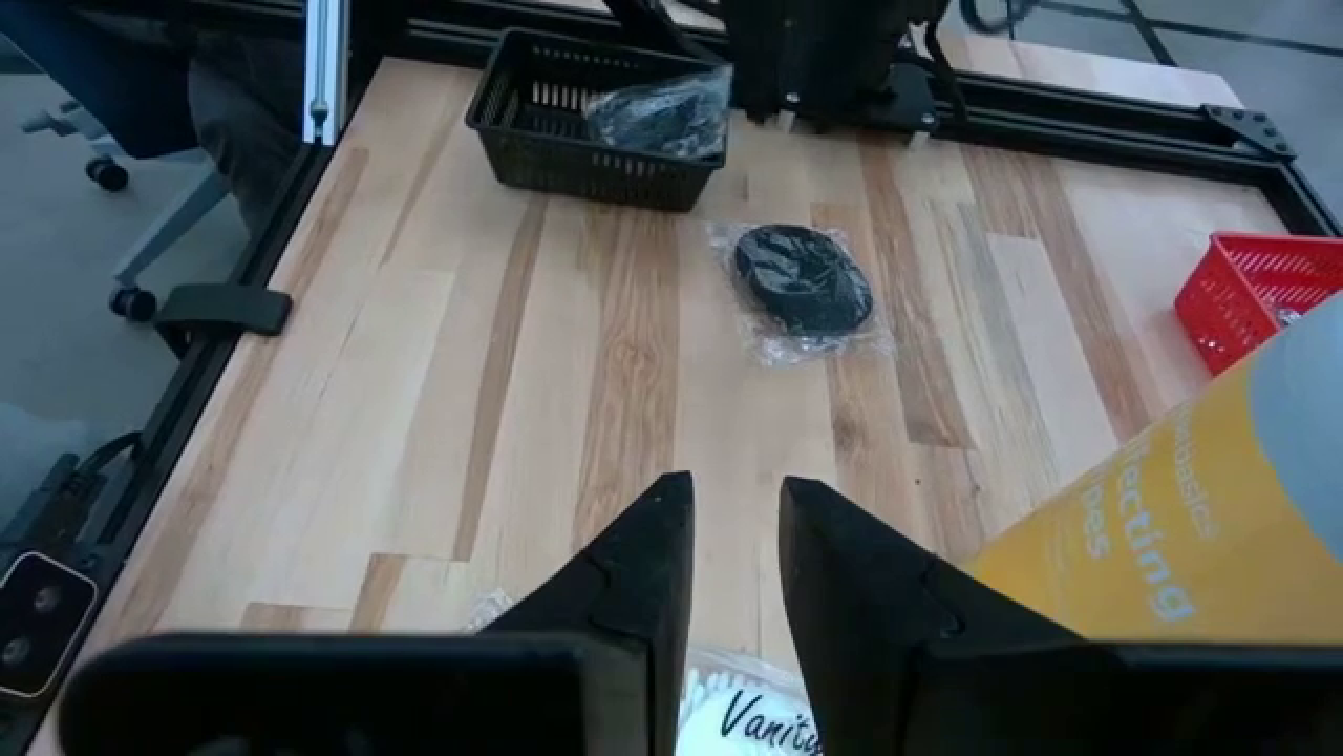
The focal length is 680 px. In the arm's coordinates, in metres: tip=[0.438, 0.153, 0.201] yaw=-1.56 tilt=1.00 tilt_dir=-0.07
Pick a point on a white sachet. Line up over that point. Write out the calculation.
White sachet: at (762, 721)
Going straight down, the gripper lands at: (633, 728)
Error right in the image ≈ 0.048 m
Error up in the image ≈ -0.001 m
Image right, in the arm's axes = (cos(yaw), sin(yaw)) = (cos(-1.56), sin(-1.56)) = (0.011, -1.000)
Image up, in the arm's axes = (-sin(yaw), cos(yaw)) = (1.000, 0.011)
Move = error right · image right + error up · image up = 0.048 · (0.011, -1.000) + (-0.001) · (1.000, 0.011) = (0.000, -0.048) m
New position = tip + move = (0.438, 0.153) + (0.000, -0.048) = (0.438, 0.105) m
Distance to move = √(0.000² + (-0.048)²) = 0.048 m
Lined up before moving (within 0.02 m)? 0.048 ≥ 0.02, so no
